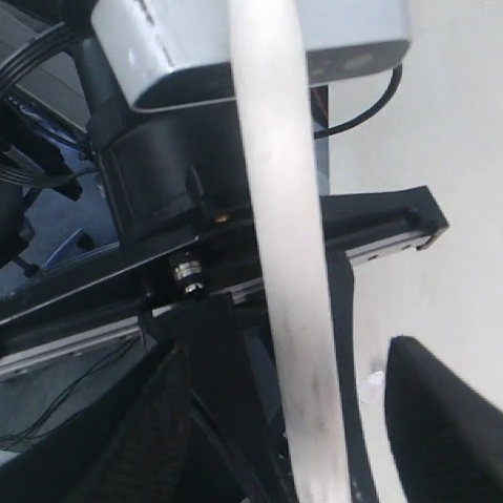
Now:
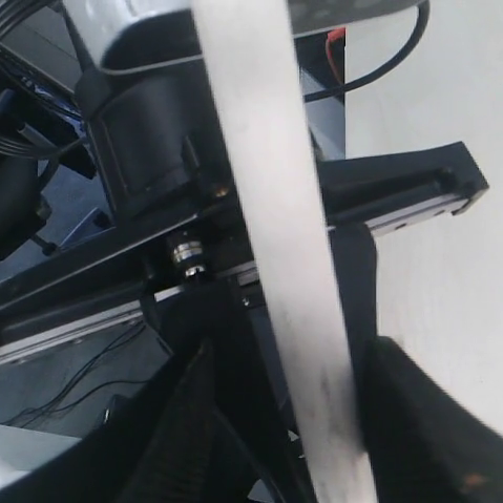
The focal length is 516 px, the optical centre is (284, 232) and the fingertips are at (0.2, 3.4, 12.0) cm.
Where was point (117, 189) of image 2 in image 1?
[124, 213]
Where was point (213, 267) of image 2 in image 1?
[209, 286]
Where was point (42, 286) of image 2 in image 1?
[50, 299]
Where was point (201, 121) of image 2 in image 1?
[208, 155]
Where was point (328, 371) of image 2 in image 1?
[319, 373]
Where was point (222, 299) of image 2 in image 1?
[218, 313]
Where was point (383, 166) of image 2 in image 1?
[360, 203]
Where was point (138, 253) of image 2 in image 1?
[138, 272]
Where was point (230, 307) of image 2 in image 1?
[225, 320]
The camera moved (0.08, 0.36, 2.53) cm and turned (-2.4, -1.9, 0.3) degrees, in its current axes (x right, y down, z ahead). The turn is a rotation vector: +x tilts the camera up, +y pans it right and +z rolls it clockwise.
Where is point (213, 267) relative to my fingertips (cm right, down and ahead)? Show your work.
Same point in image 1: (209, 286)
Lens distortion: small
Without the rotation = (209, 286) rotated by (2.4, 1.9, -0.3) degrees = (227, 264)
Disparity in x = 227 − 213 = 14 px
Pixels from centre = 227 − 284 = -57 px
Depth = (focal length × move right − pixels from centre × move ahead) / disparity = (516 × 0.08 − (-57) × 2.53) / 14 = (41.28 − (-144.21)) / 14 = 185.49 / 14 = 13.2 cm
Right of the camera = (x − centre x) × depth / focal length = (213 − 284) × 13.2 / 516 = -1.8 cm
Down from the camera = (y − centre y) × depth / focal length = (267 − 232) × 13.2 / 516 = 0.9 cm
Offset = (right, down, depth) − fingertips = (-1.8, 0.9, 13.2) − (0.2, 3.4, 12.0) = (-2.0, -2.5, 1.2) cm
If I closed now, would that point be between the fingertips? no
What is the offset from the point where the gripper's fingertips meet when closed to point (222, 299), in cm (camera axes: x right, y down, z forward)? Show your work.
Same point in image 1: (218, 313)
Lens distortion: small
Without the rotation = (218, 313) rotated by (2.4, 1.9, -0.3) degrees = (236, 291)
Disparity in x = 236 − 222 = 14 px
Pixels from centre = 236 − 284 = -48 px
Depth = (focal length × move right − pixels from centre × move ahead) / disparity = (516 × 0.08 − (-48) × 2.53) / 14 = (41.28 − (-121.44)) / 14 = 162.72 / 14 = 11.6 cm
Right of the camera = (x − centre x) × depth / focal length = (222 − 284) × 11.6 / 516 = -1.4 cm
Down from the camera = (y − centre y) × depth / focal length = (299 − 232) × 11.6 / 516 = 1.5 cm
Offset = (right, down, depth) − fingertips = (-1.4, 1.5, 11.6) − (0.2, 3.4, 12.0) = (-1.6, -1.9, -0.4) cm
If I closed now, would that point be between the fingertips? no
